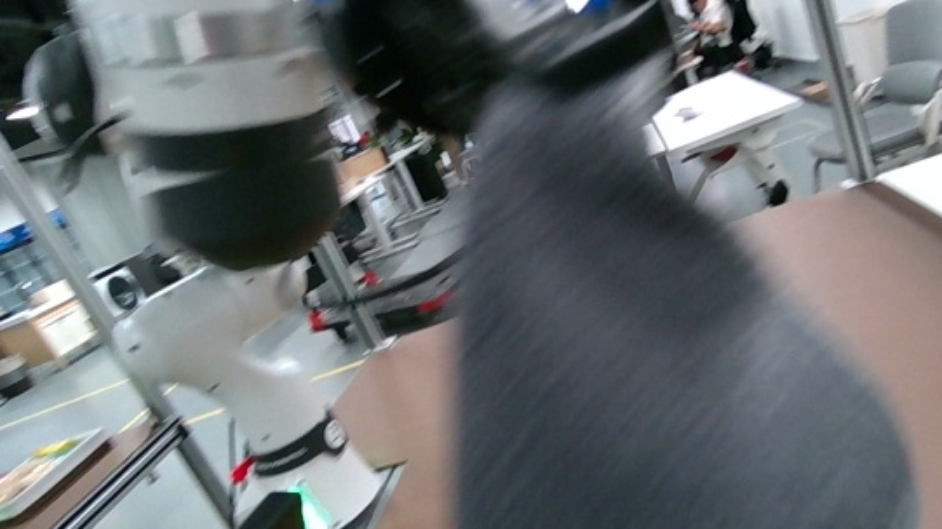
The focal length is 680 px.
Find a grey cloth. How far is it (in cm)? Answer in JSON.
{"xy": [660, 435], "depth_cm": 10.7}
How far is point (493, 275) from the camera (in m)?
0.124
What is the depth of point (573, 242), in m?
0.125
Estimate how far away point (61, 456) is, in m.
1.523
